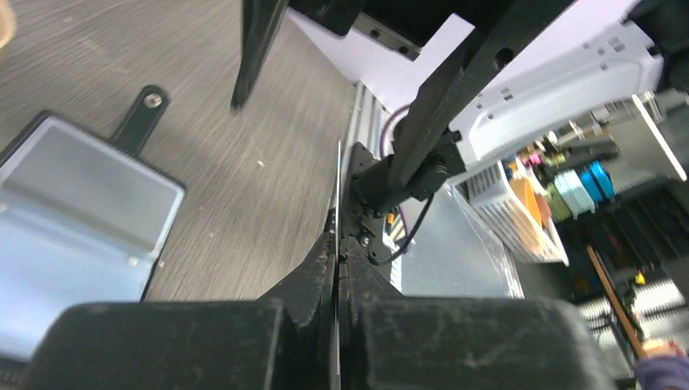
Which one is deeper in the image, the point at <170, 178> or the point at <673, 38>?
The point at <673, 38>.

Next, the distance between the point at <213, 124> and the point at <530, 95>. (Unit: centimetres)
31.5 centimeters.

what depth is the point at <24, 201> at
(Unit: centimetres)
19.9 centimeters.

Which of the point at <530, 95> and the point at <429, 280> is at the front, depth-wise?
The point at <530, 95>.

Tell me the distance between the camera and the point at <213, 124>. (Unit: centimetres)
35.7 centimeters.

At what distance from the camera does the point at <613, 304> appear, in centimetres?
236.5 centimeters.

How much is the distance from the point at <429, 280> to the point at <673, 38>, in centimetres?
37.7 centimeters.

